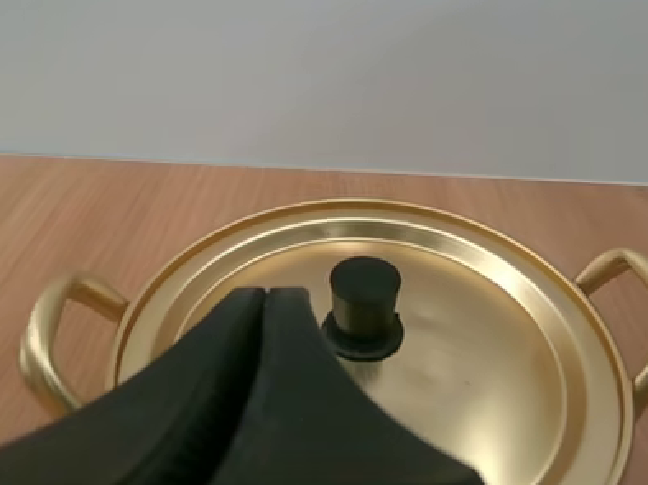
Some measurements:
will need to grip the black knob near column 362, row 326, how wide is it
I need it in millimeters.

around 20 millimeters

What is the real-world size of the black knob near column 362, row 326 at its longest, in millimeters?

around 33 millimeters

